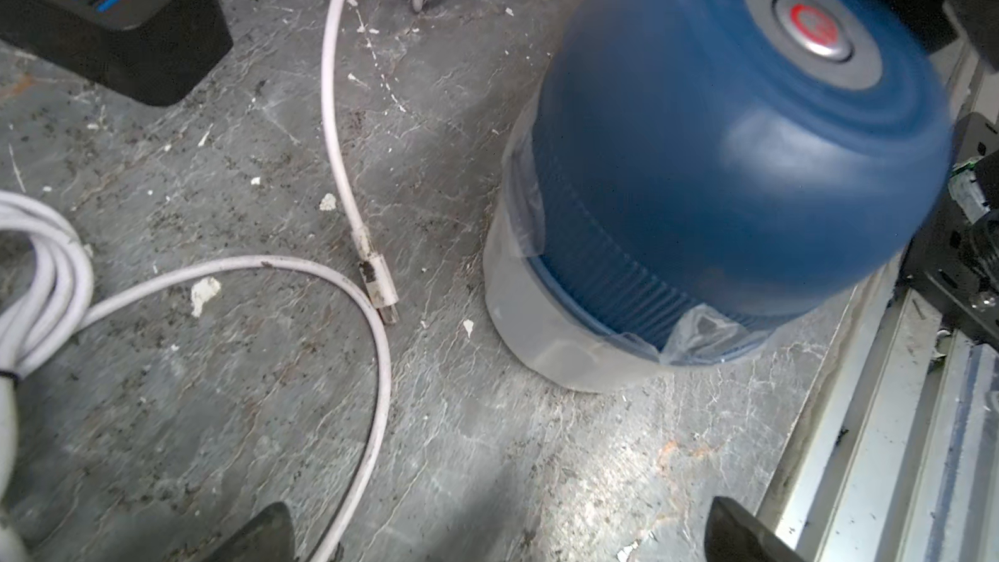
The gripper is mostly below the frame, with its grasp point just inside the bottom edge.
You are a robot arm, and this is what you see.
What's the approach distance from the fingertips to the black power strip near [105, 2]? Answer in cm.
Approx. 11 cm.
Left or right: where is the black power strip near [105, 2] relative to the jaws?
Left.
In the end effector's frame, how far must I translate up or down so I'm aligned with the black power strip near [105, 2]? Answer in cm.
Up 11 cm.
